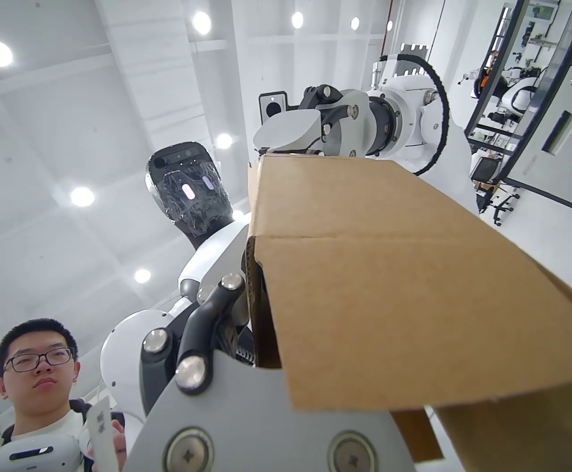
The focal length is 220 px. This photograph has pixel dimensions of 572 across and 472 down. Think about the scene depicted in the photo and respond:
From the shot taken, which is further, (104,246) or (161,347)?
(104,246)

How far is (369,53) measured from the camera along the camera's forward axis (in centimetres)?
499.5

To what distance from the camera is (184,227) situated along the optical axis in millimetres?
486

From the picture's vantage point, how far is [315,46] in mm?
4154

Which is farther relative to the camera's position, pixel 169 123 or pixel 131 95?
pixel 169 123

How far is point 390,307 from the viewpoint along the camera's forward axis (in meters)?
0.057

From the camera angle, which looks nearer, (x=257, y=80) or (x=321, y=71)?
(x=257, y=80)

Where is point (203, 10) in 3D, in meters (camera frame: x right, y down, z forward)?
(-1.140, -3.569, 3.246)

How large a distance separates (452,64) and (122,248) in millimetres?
7889

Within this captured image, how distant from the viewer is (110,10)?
100.78 inches

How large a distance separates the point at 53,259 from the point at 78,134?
77.34 inches

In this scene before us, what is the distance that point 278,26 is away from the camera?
12.105 ft

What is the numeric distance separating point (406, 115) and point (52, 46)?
4.377 meters

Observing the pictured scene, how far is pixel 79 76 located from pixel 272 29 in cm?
318.1

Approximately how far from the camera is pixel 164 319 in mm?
318

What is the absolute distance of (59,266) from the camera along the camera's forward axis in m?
3.311

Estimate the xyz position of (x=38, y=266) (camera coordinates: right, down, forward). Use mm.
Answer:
(-3637, 550, 3145)

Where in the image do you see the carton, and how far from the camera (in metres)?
(380,277), 0.063 metres
